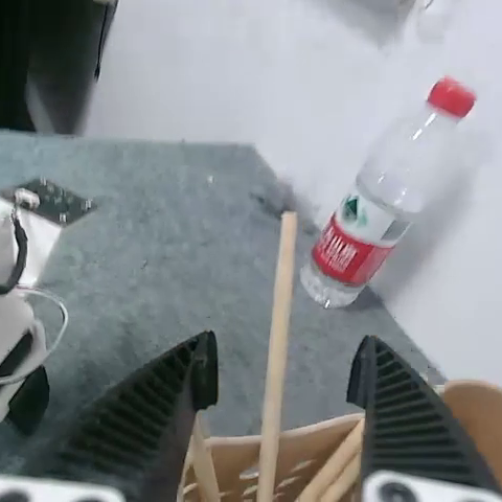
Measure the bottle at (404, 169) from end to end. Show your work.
Actual size ≈ 21.3 cm
Edge pixels: (310, 295), (465, 89)
Size in pixels = sqrt((465 - 310)^2 + (295 - 89)^2) = 258 px
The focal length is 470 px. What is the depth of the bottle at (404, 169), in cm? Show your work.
Distance = focal length * actual size / size in pixels = 470 * 21.3 / 258 = 38.8 cm
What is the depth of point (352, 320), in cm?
44.5
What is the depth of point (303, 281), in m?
0.45
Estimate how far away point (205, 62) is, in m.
0.66
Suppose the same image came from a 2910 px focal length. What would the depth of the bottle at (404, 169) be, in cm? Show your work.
Distance = focal length * actual size / size in pixels = 2910 * 21.3 / 258 = 240.2 cm
